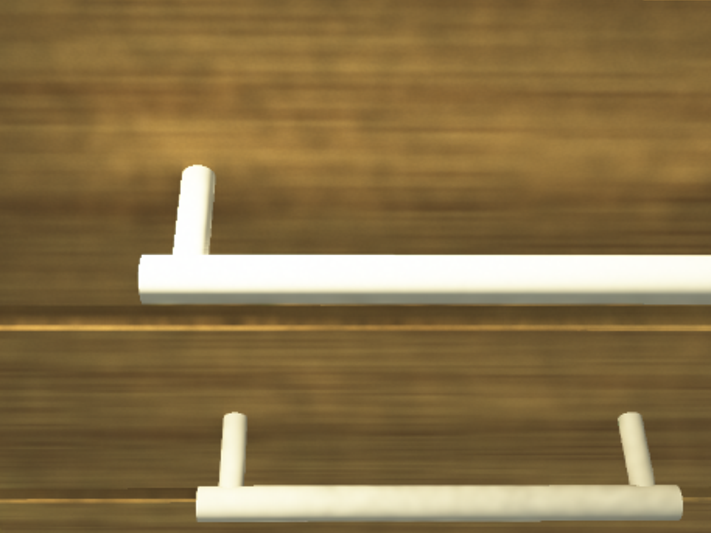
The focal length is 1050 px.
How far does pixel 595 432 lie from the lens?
1.183 feet

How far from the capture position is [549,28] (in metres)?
0.213

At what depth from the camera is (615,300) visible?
23.1cm

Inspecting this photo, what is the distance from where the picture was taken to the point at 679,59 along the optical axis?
0.723 feet

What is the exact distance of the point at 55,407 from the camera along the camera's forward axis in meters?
0.341

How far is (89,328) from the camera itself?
11.95 inches

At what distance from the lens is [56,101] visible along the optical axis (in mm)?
228

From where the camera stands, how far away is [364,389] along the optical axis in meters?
0.334

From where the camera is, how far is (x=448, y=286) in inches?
8.96
